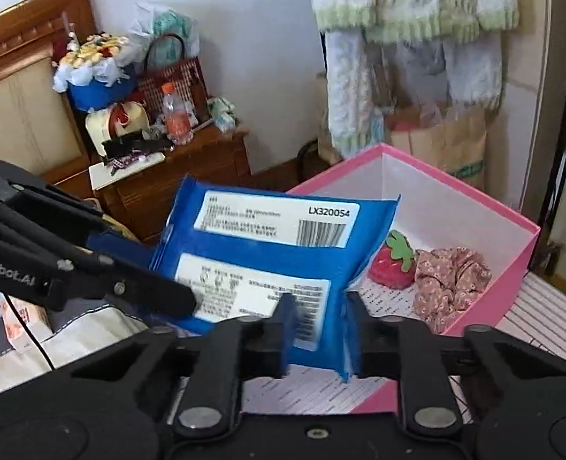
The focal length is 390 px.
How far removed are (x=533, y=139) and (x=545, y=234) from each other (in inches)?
12.09

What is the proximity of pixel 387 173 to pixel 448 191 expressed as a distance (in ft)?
0.30

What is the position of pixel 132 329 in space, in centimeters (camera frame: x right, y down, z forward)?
(-31.0, 20.4, 76.2)

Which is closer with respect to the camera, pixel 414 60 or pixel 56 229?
pixel 56 229

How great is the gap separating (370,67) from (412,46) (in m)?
0.43

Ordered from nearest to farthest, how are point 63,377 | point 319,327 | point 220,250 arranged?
point 63,377
point 319,327
point 220,250

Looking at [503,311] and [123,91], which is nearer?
[503,311]

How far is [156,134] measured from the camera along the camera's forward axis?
1.10m

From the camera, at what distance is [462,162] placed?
1.10m

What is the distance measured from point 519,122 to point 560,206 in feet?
1.01

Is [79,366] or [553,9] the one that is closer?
[79,366]

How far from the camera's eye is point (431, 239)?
0.43 m

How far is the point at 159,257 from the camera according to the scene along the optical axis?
21.5 centimetres

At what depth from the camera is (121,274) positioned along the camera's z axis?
0.16 meters

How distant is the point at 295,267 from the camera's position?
0.16 metres

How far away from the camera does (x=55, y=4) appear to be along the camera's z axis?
3.063 feet

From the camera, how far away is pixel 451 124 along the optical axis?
3.441 feet

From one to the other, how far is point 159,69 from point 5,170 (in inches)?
42.44

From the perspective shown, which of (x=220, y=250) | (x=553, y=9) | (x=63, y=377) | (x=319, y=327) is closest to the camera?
(x=63, y=377)

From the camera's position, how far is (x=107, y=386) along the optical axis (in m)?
0.07

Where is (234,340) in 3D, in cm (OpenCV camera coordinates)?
(-1.2, 2.6, 9.1)

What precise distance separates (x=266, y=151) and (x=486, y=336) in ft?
5.20

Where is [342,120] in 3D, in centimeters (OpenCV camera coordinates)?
(15.1, -28.4, 100.0)
